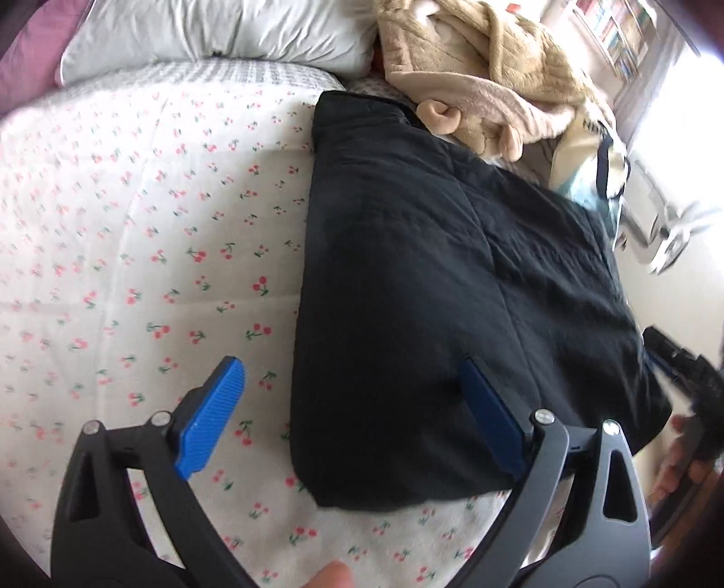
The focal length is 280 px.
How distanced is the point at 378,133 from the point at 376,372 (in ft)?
0.742

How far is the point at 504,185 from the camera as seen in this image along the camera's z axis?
22.6 centimetres

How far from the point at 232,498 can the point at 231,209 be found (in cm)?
23.7

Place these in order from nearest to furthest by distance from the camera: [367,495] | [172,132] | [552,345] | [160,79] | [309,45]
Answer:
[367,495], [552,345], [172,132], [160,79], [309,45]

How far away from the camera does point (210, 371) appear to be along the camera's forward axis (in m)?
0.165

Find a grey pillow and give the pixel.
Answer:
(217, 35)

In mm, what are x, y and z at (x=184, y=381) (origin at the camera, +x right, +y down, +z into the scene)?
(-110, 65, 154)

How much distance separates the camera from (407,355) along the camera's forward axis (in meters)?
0.116

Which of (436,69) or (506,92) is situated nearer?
(506,92)

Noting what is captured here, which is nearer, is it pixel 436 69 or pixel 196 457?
pixel 196 457

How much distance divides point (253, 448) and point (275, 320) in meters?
0.094

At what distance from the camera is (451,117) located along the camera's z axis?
391 millimetres

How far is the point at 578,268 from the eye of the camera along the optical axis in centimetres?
16.9

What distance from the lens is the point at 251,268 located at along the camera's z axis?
0.216 metres

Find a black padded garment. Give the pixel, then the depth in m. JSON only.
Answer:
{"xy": [434, 289], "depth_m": 0.136}

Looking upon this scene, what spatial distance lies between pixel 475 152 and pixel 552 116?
0.226m

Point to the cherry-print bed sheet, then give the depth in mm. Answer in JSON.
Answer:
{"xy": [135, 253], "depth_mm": 186}

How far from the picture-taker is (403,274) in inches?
5.48

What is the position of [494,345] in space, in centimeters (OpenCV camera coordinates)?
(7.2, 3.1, 12.3)

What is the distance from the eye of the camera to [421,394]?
0.107m
